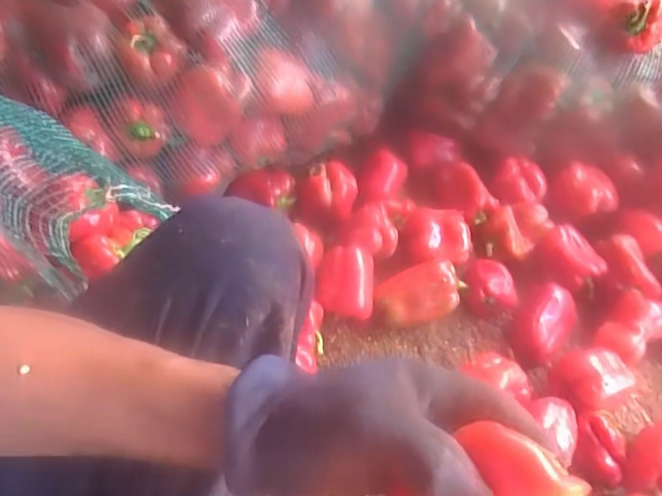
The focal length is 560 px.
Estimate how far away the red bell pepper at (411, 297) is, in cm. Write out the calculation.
Edges: (375, 311), (459, 280)
Real span ≈ 12.7 cm
Apparent span = √((459 - 375)² + (311 - 280)²) = 90 px
Distance = focal length × real span / apparent span = 560 × 12.7 / 90 = 79.0 cm
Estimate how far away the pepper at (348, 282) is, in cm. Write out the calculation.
Edges: (345, 246), (345, 317)
Real span ≈ 9.9 cm
Apparent span = 317 - 246 = 71 px
Distance = focal length × real span / apparent span = 560 × 9.9 / 71 = 78.1 cm
